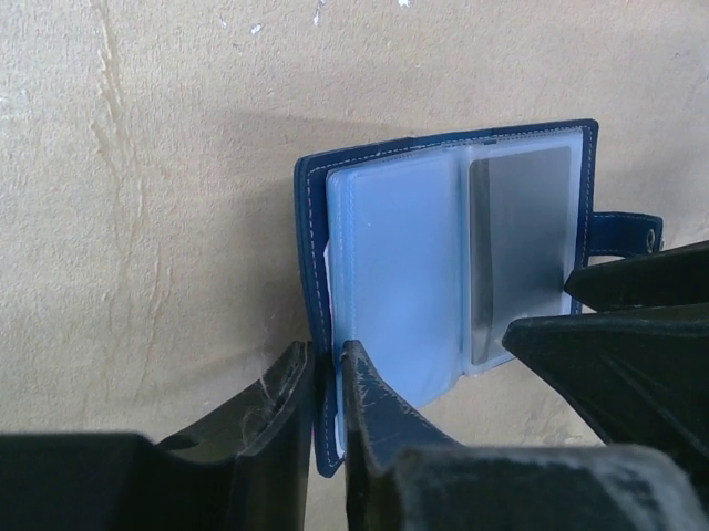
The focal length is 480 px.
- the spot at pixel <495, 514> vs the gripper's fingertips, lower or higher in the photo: Lower.
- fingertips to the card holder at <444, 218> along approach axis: 5 centimeters.
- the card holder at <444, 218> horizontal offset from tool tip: 4 centimeters right.
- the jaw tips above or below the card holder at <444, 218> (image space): Below.
